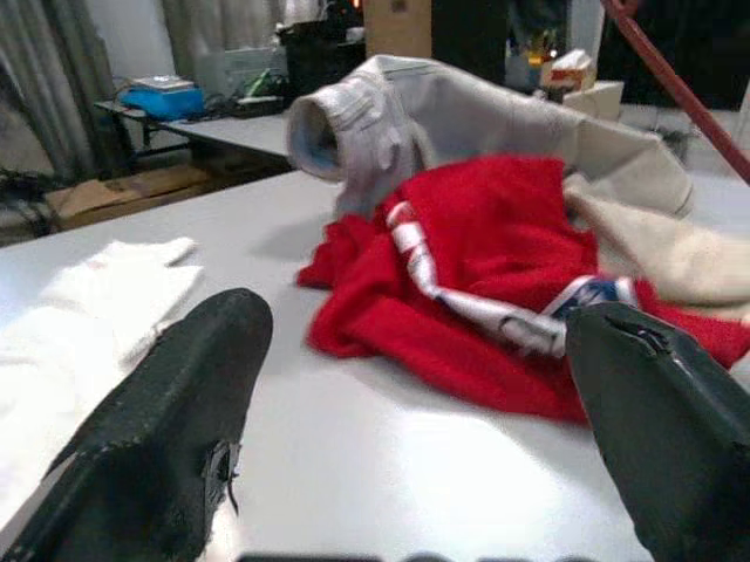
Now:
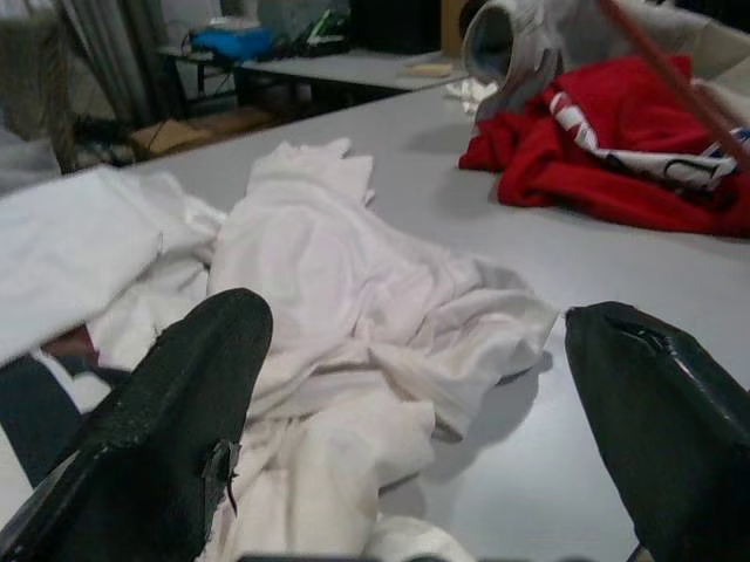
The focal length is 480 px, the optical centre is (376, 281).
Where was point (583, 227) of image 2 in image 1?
[394, 400]
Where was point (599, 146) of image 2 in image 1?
[432, 282]
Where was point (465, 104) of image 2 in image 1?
hidden
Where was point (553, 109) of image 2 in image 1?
[390, 224]
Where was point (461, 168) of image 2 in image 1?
[299, 284]
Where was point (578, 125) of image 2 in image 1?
[411, 250]
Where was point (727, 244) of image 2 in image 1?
[571, 443]
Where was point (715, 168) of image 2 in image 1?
[554, 336]
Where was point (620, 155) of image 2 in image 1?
[451, 298]
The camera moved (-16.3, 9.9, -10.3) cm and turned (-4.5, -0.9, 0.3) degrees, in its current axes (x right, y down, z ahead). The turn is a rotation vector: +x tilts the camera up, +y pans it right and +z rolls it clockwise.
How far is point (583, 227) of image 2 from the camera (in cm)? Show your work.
Same point in image 1: (394, 400)
Lens distortion: small
Without the rotation = (394, 400) rotated by (4.5, 0.9, -0.3) degrees = (402, 361)
Disparity in x = 402 - 583 = -181 px
Pixels from centre = 402 - 376 = 26 px
Depth = (focal length · move right - pixels from centre · move ahead) / disparity = (480 · (-16.3) - 26 · (-10.3)) / (-181) = (-7824 - (-267.8)) / (-181) = -7556.2 / (-181) = 41.7 cm
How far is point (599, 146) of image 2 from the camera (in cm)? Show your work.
Same point in image 1: (432, 282)
Lens distortion: small
Without the rotation = (432, 282) rotated by (4.5, 0.9, -0.3) degrees = (440, 244)
Disparity in x = 440 - 599 = -159 px
Pixels from centre = 440 - 376 = 64 px
Depth = (focal length · move right - pixels from centre · move ahead) / disparity = (480 · (-16.3) - 64 · (-10.3)) / (-159) = (-7824 - (-659.2)) / (-159) = -7164.8 / (-159) = 45.1 cm
